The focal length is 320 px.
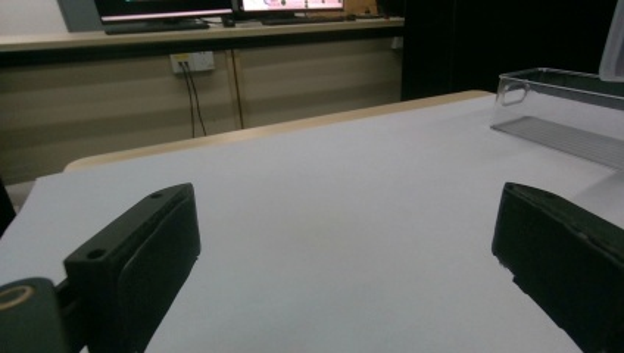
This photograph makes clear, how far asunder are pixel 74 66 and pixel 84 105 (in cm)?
14.1

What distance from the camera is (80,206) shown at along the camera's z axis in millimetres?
304

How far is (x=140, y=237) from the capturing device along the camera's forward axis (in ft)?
0.219

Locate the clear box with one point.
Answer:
(559, 88)

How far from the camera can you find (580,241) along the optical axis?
0.217 feet

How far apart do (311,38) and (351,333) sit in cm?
118.0

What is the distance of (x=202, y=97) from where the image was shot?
1416mm

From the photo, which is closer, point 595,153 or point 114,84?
point 595,153

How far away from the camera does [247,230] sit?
0.268m

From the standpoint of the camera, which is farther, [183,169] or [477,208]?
[183,169]

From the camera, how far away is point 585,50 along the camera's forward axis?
89.8cm

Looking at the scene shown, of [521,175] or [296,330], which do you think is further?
[521,175]

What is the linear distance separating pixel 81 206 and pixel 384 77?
1784mm

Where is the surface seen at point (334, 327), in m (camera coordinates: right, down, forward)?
(0.013, 0.089, 0.187)

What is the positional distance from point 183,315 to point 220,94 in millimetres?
1378

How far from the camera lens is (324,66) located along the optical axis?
1640 mm

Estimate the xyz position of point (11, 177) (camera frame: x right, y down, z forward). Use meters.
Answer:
(-1.148, 0.002, 1.207)

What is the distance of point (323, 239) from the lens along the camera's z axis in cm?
25.6
